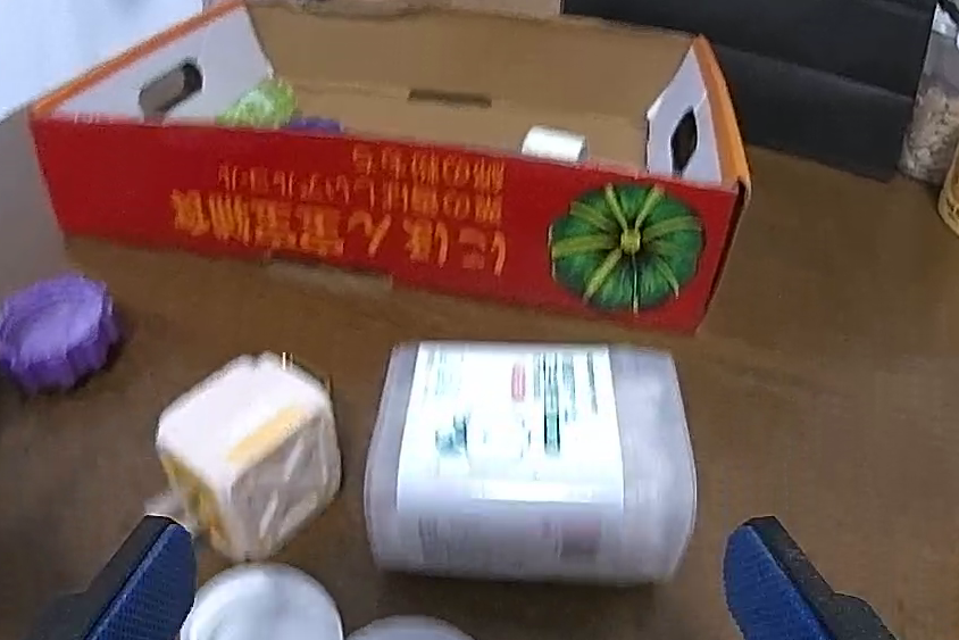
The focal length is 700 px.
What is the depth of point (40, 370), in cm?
22.4
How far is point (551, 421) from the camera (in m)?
0.18
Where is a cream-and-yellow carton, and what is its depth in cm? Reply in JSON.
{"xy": [253, 457], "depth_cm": 17.0}
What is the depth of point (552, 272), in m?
0.27
